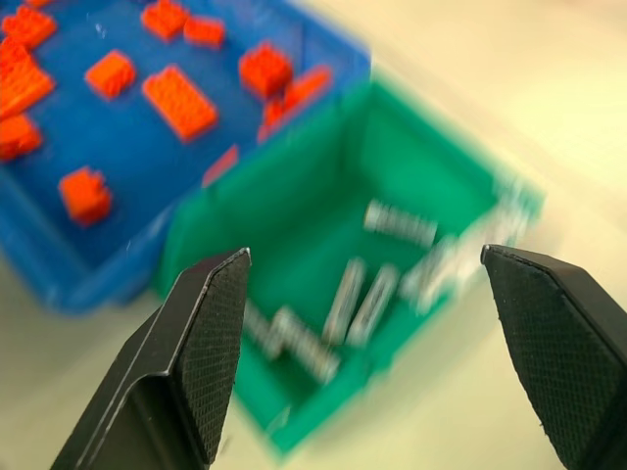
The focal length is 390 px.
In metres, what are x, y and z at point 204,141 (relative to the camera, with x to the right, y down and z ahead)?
(-0.079, -0.071, 0.293)

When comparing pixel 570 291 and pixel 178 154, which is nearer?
pixel 570 291

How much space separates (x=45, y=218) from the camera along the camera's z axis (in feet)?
0.858

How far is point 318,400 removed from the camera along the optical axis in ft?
0.529

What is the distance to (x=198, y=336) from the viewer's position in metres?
0.065

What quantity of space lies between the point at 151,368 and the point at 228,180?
0.501 ft

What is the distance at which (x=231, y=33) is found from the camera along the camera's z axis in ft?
1.114

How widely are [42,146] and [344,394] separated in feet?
0.932

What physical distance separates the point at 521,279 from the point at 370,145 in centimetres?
18.5

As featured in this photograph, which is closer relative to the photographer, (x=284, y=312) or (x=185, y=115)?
(x=284, y=312)

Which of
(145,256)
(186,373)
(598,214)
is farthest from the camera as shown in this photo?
(598,214)

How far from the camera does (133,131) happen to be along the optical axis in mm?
297

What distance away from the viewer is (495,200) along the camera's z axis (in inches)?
8.21

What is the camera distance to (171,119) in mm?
297

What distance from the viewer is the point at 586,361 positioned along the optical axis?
0.207 ft

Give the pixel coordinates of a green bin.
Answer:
(295,206)

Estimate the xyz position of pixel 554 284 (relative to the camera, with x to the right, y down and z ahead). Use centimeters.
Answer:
(4.6, 0.9, 7.2)

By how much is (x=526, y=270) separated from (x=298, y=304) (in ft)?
0.541
